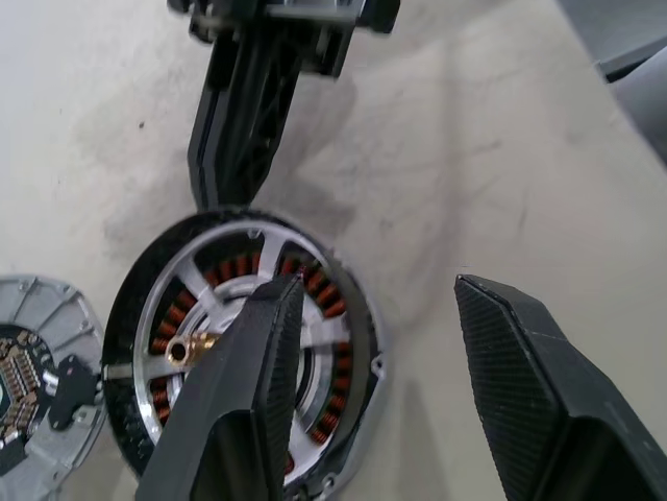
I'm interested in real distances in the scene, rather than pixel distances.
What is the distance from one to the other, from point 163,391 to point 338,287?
6.9cm

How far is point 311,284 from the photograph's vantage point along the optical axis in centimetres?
13.3

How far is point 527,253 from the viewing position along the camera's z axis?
0.467 ft

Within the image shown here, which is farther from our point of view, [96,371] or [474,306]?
[96,371]

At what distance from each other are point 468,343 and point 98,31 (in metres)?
0.302

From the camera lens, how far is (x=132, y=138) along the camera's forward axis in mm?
222

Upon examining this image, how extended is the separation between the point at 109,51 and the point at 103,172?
0.094 meters

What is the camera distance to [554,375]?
6.3cm

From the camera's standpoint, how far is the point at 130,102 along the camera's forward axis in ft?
0.765

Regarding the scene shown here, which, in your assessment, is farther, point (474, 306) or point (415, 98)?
point (415, 98)

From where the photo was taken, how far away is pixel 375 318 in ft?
0.479

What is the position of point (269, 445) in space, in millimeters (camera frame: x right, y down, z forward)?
(-10, 30, 64)

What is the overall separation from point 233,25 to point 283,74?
2.4 cm

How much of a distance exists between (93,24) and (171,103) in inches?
4.45

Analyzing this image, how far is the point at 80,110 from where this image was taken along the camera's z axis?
0.798ft

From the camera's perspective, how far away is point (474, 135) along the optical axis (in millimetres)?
163

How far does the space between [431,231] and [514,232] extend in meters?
0.029

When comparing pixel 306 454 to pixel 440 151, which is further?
pixel 440 151

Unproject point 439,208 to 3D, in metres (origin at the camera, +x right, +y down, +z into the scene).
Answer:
(0.041, -0.018, 0.156)

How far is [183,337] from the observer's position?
0.136 meters

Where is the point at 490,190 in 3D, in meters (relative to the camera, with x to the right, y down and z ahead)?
(0.060, -0.024, 0.153)
